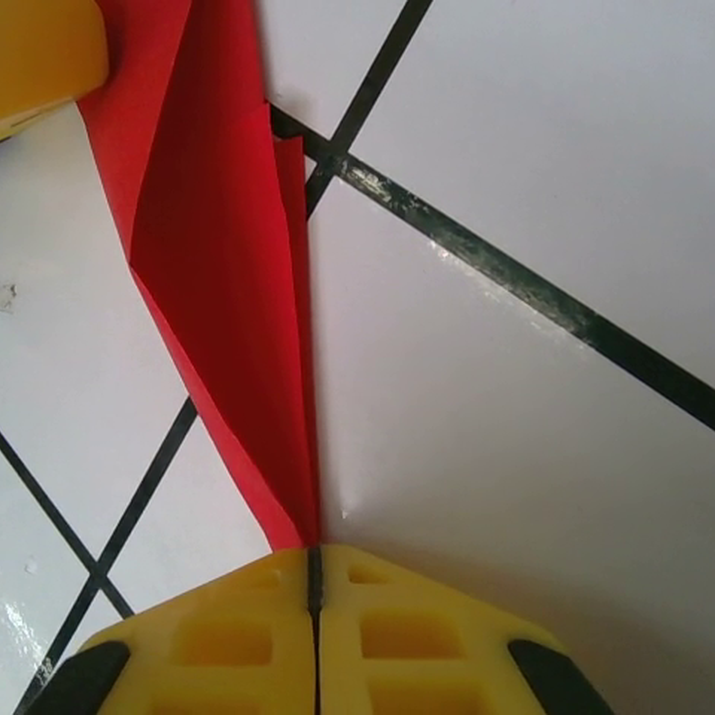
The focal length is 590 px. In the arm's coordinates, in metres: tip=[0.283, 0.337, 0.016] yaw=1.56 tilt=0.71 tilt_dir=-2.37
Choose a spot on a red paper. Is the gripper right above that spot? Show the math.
Red paper: at (203, 189)
Spot straight below the gripper: (333, 570)
Offset right in the image ~ -0.021 m
Offset up in the image ~ 0.066 m
Image right, in the arm's axes = (cos(yaw), sin(yaw)) = (cos(1.56), sin(1.56)) = (0.011, 1.000)
Image up, in the arm's axes = (-sin(yaw), cos(yaw)) = (-1.000, 0.011)
Move = offset right * image right + offset up * image up = -0.021 * (0.011, 1.000) + 0.066 * (-1.000, 0.011) = (-0.066, -0.020) m
New position = tip + move = (0.283, 0.337) + (-0.066, -0.020) = (0.217, 0.317) m
Length of the move = sqrt((-0.066)**2 + (-0.020)**2) = 0.069 m
Lined up (within 0.02 m)? 0.069 >= 0.02, so no
